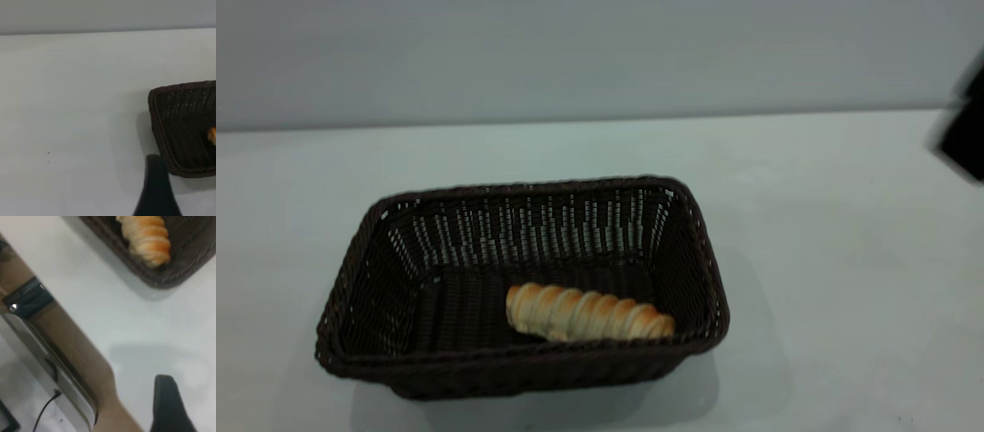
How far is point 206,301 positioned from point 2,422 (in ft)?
1.863

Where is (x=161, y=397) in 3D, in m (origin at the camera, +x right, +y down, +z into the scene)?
(0.020, 0.027, 0.102)

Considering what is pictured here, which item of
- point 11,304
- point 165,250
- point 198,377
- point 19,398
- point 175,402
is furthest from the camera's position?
point 11,304

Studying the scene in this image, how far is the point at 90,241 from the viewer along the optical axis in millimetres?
432

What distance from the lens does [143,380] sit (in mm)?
416

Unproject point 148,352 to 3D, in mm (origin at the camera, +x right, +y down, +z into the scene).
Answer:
(62, 44, 418)

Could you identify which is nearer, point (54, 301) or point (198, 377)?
point (198, 377)

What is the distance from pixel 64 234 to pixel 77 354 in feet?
2.986

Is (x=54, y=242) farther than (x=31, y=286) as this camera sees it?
No

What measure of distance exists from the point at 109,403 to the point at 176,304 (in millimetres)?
944

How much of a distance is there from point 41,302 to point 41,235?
34.64 inches

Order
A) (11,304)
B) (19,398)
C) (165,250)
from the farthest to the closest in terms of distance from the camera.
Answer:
(11,304), (19,398), (165,250)

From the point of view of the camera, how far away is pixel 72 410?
2.492 feet

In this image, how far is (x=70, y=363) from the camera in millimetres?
1295

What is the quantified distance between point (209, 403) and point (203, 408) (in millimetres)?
13

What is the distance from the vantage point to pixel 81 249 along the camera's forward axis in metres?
0.432

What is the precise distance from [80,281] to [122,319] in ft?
0.292

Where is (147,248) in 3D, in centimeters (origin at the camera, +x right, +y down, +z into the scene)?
(5.0, -9.6, 35.2)

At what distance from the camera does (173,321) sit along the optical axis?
420 mm

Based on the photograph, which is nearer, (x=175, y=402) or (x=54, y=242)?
(x=175, y=402)

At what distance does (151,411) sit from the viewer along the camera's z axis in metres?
0.412

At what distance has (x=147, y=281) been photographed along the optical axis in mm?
331

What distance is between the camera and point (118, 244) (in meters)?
0.326
